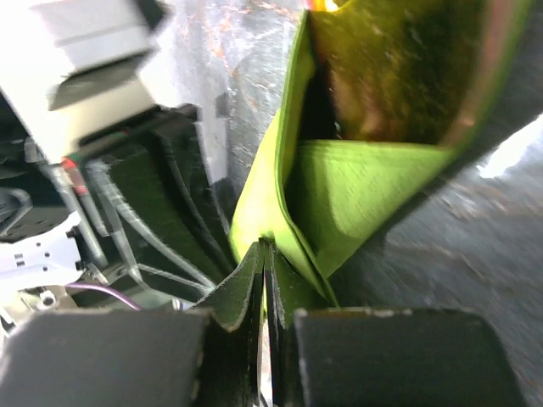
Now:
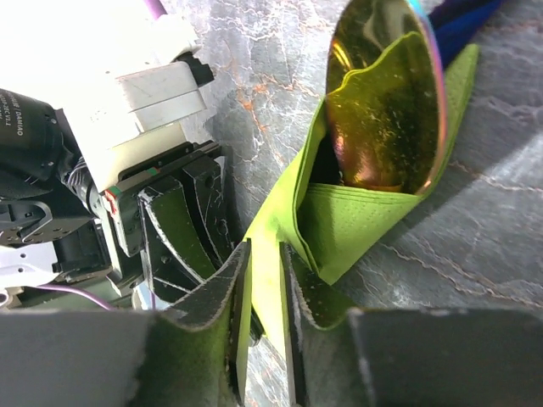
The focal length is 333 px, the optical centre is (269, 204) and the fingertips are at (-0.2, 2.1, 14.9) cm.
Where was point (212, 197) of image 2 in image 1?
[191, 161]
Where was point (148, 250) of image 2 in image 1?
[124, 231]
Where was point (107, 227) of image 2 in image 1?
[77, 207]
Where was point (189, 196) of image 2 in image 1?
[162, 162]
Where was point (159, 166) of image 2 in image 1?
[128, 131]
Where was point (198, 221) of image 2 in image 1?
[176, 192]
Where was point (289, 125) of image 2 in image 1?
[258, 60]
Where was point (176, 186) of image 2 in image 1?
[140, 152]
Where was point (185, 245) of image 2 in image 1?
[161, 222]
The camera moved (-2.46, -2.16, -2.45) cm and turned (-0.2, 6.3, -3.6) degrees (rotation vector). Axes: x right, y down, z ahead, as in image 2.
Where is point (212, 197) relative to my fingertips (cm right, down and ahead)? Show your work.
Same point in image 1: (191, 161)
Lens distortion: small
With the camera's turn undone = (191, 161) rotated by (0.2, -6.3, 3.6) degrees = (154, 152)
Parallax in x = 154 - 212 = -58 px
Pixels from centre = 154 - 269 = -115 px
Depth = (focal length * move right - pixels from centre * move ahead) / parallax = (333 * (-2.46) - (-115) * (-2.45)) / (-58) = (-819.18 - 281.75) / (-58) = -1100.93 / (-58) = 19.0 cm
Right of the camera = (x - centre x) * depth / focal length = (212 - 269) * 19.0 / 333 = -3.3 cm
Down from the camera = (y - centre y) * depth / focal length = (197 - 204) * 19.0 / 333 = -0.4 cm
Offset = (right, down, depth) - fingertips = (-3.3, -0.4, 19.0) - (-0.2, 2.1, 14.9) = (-3.1, -2.5, 4.1) cm
Between the fingers? no
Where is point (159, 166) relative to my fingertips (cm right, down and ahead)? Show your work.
Same point in image 1: (128, 131)
Lens distortion: small
With the camera's turn undone = (128, 131) rotated by (0.2, -6.3, 3.6) degrees = (88, 115)
Parallax in x = 88 - 159 = -71 px
Pixels from centre = 88 - 269 = -181 px
Depth = (focal length * move right - pixels from centre * move ahead) / parallax = (333 * (-2.46) - (-181) * (-2.45)) / (-71) = (-819.18 - 443.45) / (-71) = -1262.63 / (-71) = 17.8 cm
Right of the camera = (x - centre x) * depth / focal length = (159 - 269) * 17.8 / 333 = -5.9 cm
Down from the camera = (y - centre y) * depth / focal length = (166 - 204) * 17.8 / 333 = -2.0 cm
Offset = (right, down, depth) - fingertips = (-5.9, -2.0, 17.8) - (-0.2, 2.1, 14.9) = (-5.7, -4.1, 2.9) cm
Between the fingers? no
